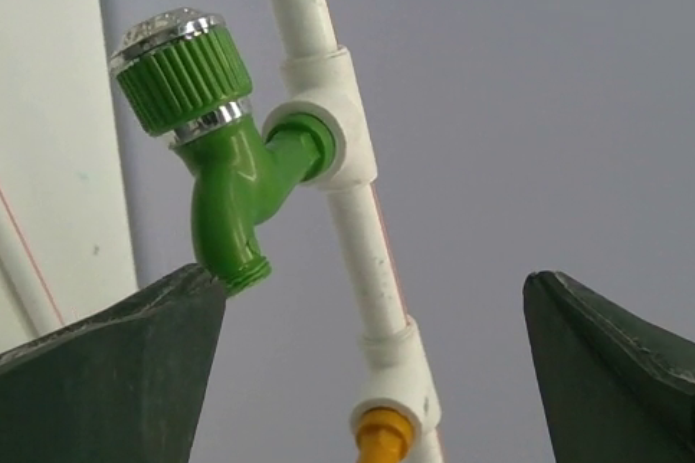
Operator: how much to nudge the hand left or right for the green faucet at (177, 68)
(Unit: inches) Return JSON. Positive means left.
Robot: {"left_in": 2.2}
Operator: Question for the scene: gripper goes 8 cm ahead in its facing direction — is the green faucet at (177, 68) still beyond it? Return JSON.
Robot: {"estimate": false}
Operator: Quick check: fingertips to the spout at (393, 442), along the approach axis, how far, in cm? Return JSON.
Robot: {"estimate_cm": 1.4}
